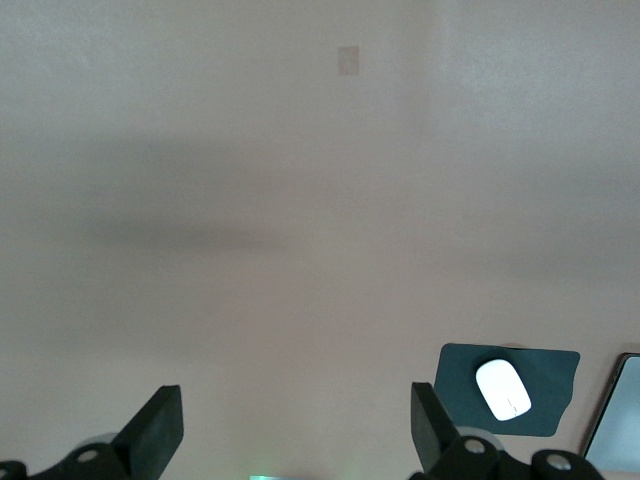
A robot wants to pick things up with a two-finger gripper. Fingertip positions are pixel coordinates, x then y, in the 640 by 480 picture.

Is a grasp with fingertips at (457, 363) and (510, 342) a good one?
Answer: No

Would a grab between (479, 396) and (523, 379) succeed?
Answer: Yes

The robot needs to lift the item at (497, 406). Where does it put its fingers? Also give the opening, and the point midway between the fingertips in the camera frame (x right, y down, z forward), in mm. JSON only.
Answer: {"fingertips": [[476, 396], [524, 375]], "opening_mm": 77, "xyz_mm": [261, 209, 568]}

